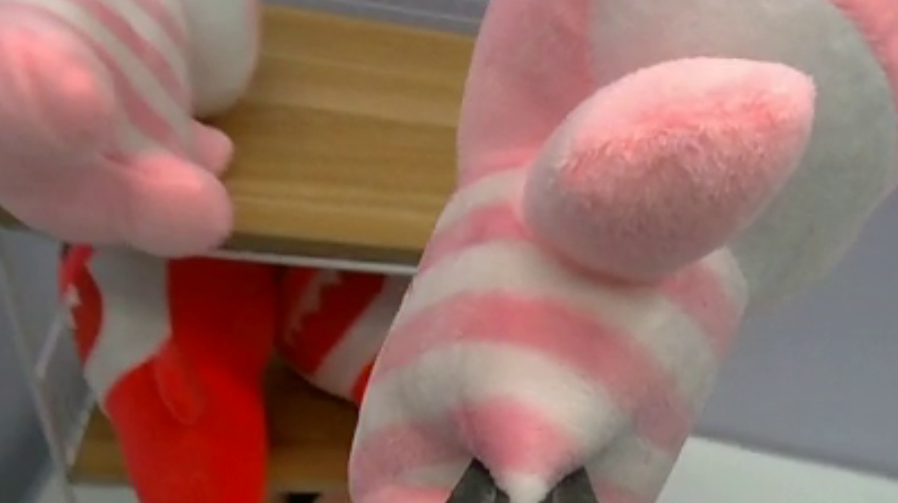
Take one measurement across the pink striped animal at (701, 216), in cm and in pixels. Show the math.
Real size ≈ 7.5 cm
Endpoints: (460, 140), (836, 259)
Apparent size = √((836 - 460)² + (259 - 140)²) = 394 px
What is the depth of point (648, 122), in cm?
12.3
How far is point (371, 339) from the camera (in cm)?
43.7
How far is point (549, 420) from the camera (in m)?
0.13
